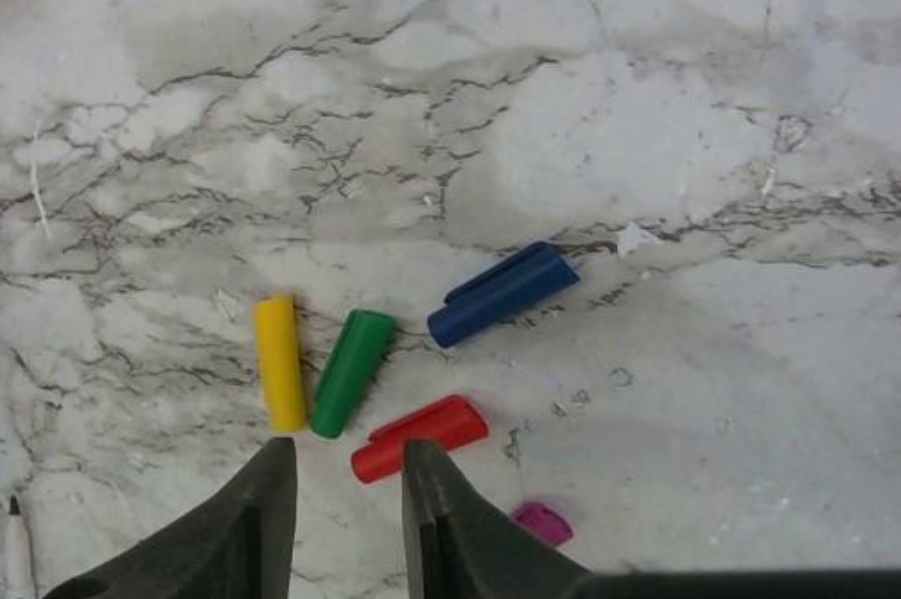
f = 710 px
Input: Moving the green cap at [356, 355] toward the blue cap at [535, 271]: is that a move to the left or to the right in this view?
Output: right
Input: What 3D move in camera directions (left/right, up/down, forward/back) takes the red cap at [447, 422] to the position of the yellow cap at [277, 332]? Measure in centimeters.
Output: 5.0 centimeters to the left, then 2.6 centimeters up, then 1.1 centimeters forward
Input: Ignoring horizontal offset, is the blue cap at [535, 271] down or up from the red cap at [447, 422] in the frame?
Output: up
